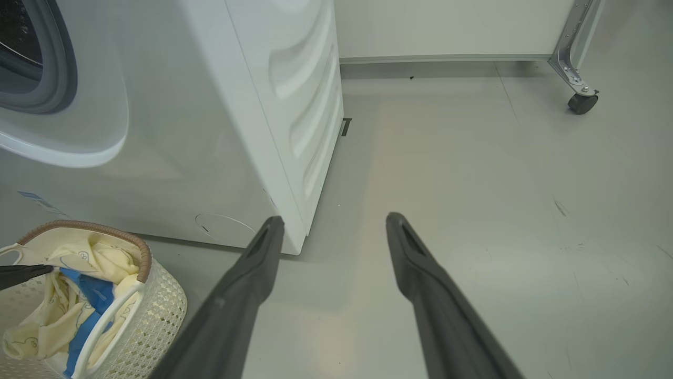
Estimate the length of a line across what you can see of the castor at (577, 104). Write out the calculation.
Real size ≈ 6.3 cm
Edges: (567, 104), (594, 104)
Apparent size = 594 - 567 = 27 px
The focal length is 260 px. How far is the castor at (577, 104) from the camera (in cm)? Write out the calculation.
Depth = focal length × real size / apparent size = 260 × 6.3 / 27 = 60.7 cm
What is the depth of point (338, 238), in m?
0.489
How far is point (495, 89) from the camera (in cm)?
76.5
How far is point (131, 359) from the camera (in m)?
0.315
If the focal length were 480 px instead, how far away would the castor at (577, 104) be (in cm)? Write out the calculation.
Depth = focal length × real size / apparent size = 480 × 6.3 / 27 = 112.0 cm
